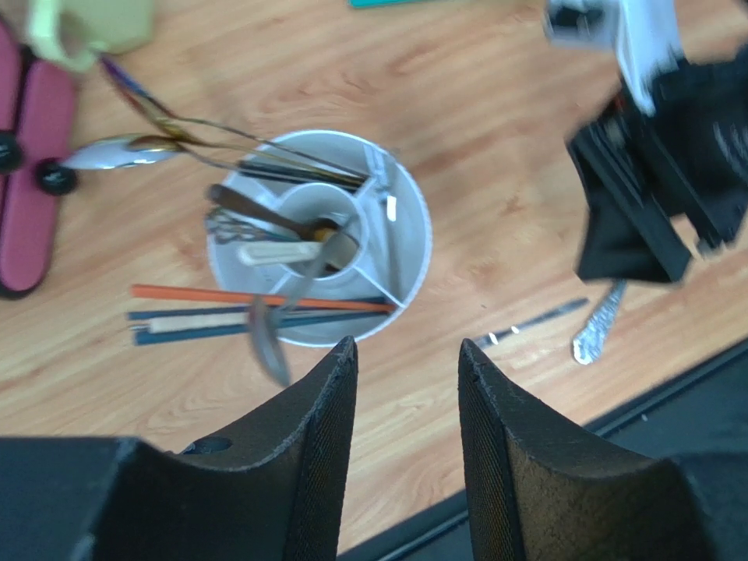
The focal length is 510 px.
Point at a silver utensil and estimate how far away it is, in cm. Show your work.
Location: (587, 344)
Edges: (577, 361), (624, 292)
Size in the image = sqrt((624 - 577)^2 + (361 - 292)^2) = 83 px
Real size ≈ 7.7 cm
Depth = focal length * real size / size in the image = 510 * 7.7 / 83 = 47.3 cm
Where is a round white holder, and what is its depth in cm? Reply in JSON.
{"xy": [383, 273], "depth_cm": 36.2}
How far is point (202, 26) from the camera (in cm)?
44.3
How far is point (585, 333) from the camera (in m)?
0.45
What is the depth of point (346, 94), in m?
0.45
